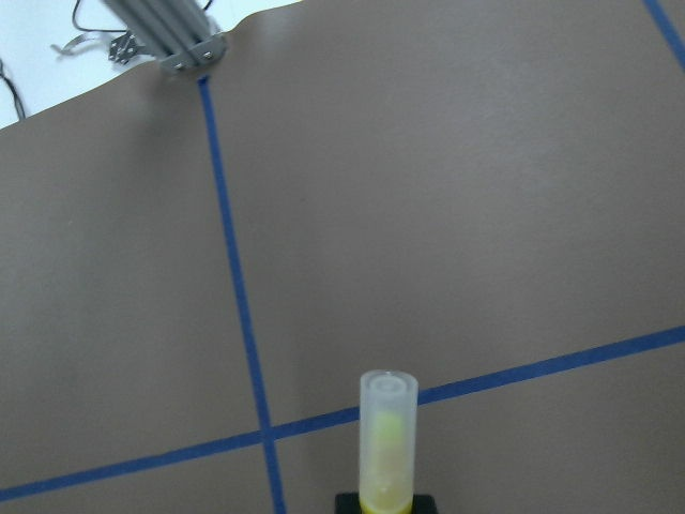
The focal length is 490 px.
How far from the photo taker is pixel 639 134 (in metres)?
0.38

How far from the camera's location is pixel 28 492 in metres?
0.42

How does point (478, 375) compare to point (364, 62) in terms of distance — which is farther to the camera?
point (364, 62)

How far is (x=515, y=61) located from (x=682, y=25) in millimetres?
130

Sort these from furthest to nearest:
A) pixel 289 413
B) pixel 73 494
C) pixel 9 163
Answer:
pixel 9 163, pixel 73 494, pixel 289 413

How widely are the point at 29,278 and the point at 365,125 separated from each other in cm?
36.8

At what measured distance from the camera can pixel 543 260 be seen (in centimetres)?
37.0

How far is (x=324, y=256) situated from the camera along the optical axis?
0.42 meters

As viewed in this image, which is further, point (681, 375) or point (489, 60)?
point (489, 60)

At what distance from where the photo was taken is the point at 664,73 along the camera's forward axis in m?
0.39

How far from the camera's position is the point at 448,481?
1.120ft

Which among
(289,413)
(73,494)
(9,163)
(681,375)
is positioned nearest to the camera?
(681,375)

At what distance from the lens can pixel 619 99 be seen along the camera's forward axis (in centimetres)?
39.2

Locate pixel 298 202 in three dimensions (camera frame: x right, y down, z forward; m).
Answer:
(-0.040, -0.047, 0.441)

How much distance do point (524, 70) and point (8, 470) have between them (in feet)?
1.88

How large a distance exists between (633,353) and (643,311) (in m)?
0.03

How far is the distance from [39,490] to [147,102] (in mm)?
384

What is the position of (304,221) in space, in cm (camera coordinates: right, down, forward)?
(-3.3, -3.0, 43.3)

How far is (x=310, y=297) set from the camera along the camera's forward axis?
41.0 cm

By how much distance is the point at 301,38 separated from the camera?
1.630 ft

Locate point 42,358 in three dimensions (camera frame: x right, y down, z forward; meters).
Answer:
(-0.282, 0.097, 0.462)

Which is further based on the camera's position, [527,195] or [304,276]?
[304,276]

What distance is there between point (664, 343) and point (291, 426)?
27.1cm
